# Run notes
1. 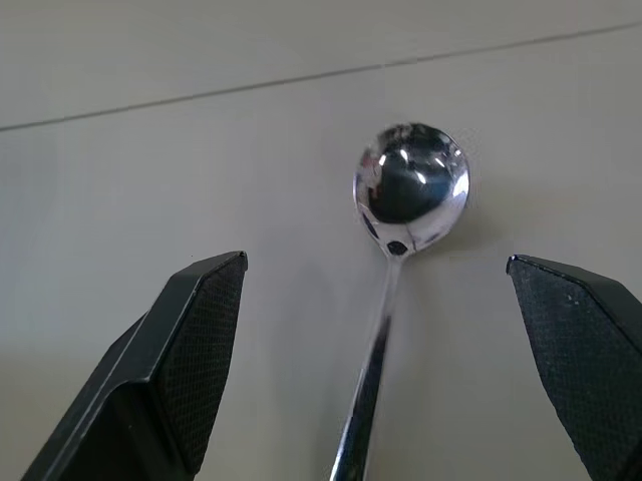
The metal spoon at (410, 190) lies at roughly 13.1 centimeters from the camera.
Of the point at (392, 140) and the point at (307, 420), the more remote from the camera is the point at (392, 140).
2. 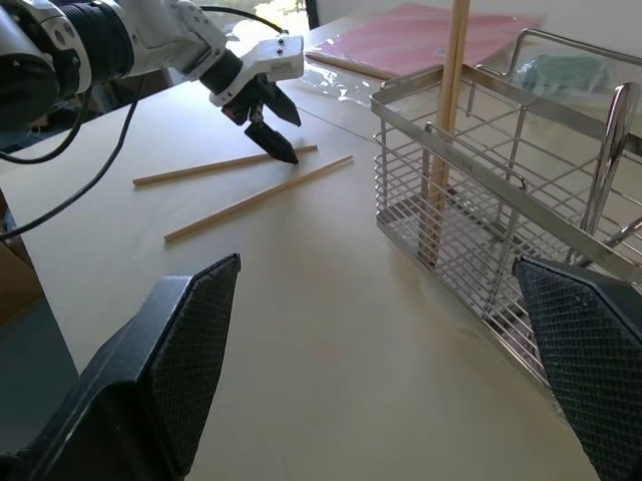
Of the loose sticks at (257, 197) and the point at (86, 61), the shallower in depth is the point at (86, 61).
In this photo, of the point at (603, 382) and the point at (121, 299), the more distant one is the point at (121, 299).
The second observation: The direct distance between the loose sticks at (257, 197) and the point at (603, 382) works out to 39.3 centimeters.
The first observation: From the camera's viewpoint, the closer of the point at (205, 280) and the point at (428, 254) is the point at (205, 280).
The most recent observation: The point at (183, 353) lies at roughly 6.7 centimeters from the camera.
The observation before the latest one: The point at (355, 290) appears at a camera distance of 12.9 centimeters.
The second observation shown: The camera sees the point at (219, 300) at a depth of 8.6 centimeters.
